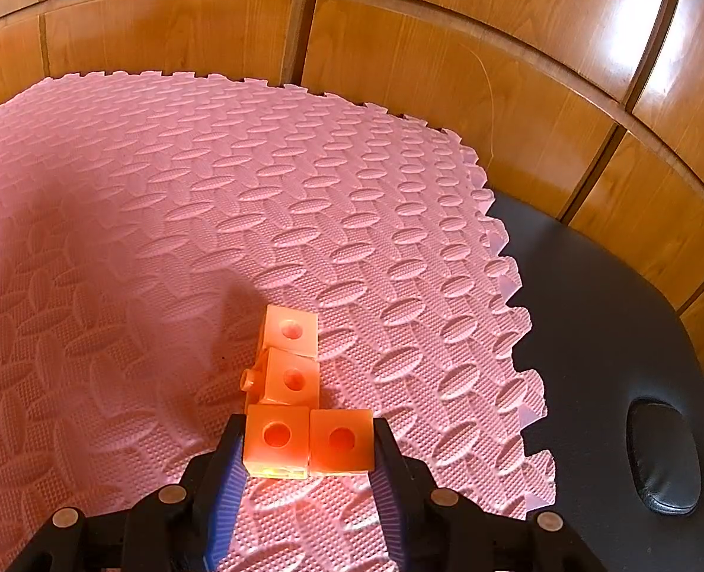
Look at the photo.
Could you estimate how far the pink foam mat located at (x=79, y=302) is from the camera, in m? 0.133 meters
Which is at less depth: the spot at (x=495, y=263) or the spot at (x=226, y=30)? the spot at (x=495, y=263)
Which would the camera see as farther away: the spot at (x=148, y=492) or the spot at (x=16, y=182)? the spot at (x=16, y=182)
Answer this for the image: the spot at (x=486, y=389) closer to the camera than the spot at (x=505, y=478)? no
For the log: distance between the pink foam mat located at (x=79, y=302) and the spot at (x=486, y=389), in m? 0.198 meters
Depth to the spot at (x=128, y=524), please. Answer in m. 0.054 meters
